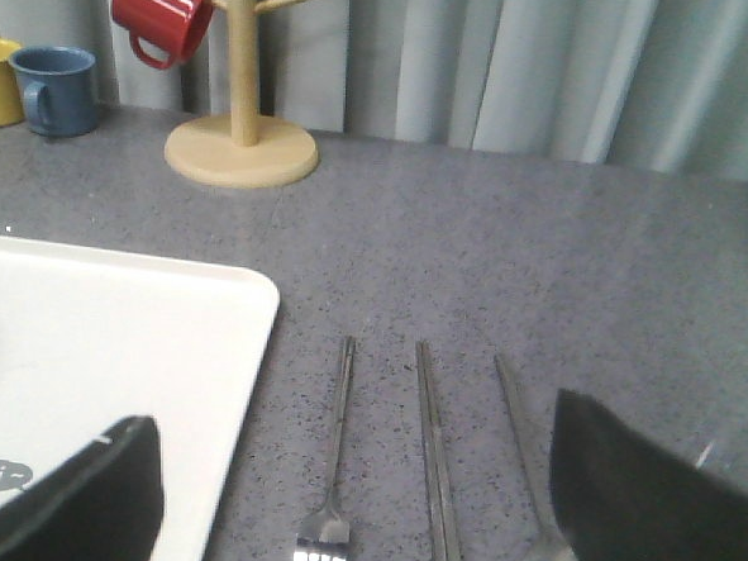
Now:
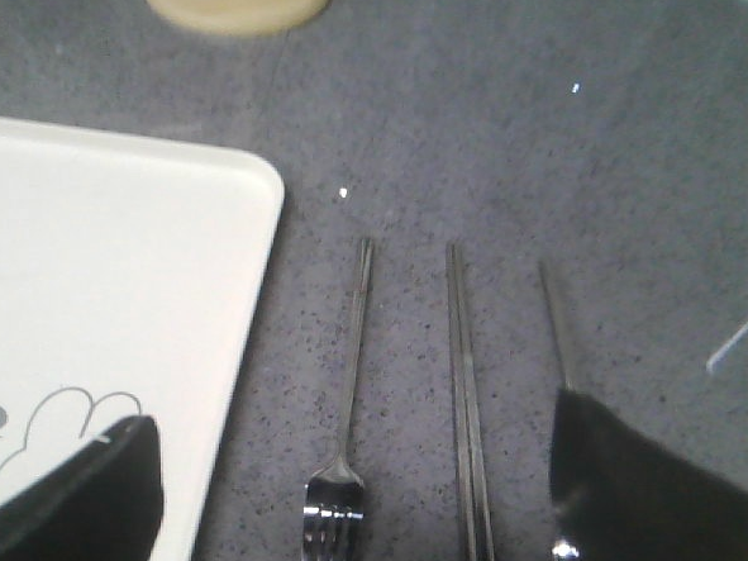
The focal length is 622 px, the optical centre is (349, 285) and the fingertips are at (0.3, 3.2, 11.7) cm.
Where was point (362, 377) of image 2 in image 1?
[345, 445]
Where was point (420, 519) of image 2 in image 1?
out of view
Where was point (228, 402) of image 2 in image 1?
[228, 463]
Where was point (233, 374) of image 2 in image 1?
[234, 437]
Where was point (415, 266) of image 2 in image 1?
[390, 359]
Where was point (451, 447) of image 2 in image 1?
[424, 502]
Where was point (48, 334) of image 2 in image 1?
[72, 409]
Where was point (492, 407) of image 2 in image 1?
[459, 470]
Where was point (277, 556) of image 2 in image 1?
out of view
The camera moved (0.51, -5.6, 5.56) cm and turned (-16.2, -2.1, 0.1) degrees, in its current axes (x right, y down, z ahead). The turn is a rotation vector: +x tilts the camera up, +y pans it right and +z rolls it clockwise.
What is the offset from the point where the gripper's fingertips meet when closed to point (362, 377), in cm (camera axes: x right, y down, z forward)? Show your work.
Same point in image 1: (345, 445)
Lens distortion: small
Without the rotation = (345, 445) rotated by (16.2, 2.1, -0.1) degrees = (368, 266)
Shift in y = 266 - 377 = -111 px
Pixels from centre = 266 - 285 = -19 px
Depth = (focal length * move down - pixels from centre * move ahead) / shift = (622 * (-5.6) - (-19) * 5.56) / (-111) = (-3483.2 - (-105.64)) / (-111) = -3377.56 / (-111) = 30.4 cm
Right of the camera = (x - centre x) * depth / focal length = (362 - 349) * 30.4 / 622 = 0.6 cm
Down from the camera = (y - centre y) * depth / focal length = (377 - 285) * 30.4 / 622 = 4.5 cm
From the fingertips = (right, down, depth) - fingertips = (0.6, 4.5, 30.4) - (0.3, 3.2, 11.7) = (0.3, 1.3, 18.7) cm
Would closing now pinch that exact spot? no
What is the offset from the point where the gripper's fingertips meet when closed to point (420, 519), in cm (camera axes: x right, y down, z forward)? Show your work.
Same point in image 1: out of view, so can't triangulate
Depth by eye ≈ 26.7 cm
Right of the camera = (x - centre x) * depth / focal length = (420 - 349) * 26.7 / 622 = 3.0 cm
Down from the camera = (y - centre y) * depth / focal length = (519 - 285) * 26.7 / 622 = 10.0 cm
From the fingertips = (right, down, depth) - fingertips = (3.0, 10.0, 26.7) - (0.3, 3.2, 11.7) = (2.7, 6.8, 15.0) cm
Would closing now pinch that exact spot? no
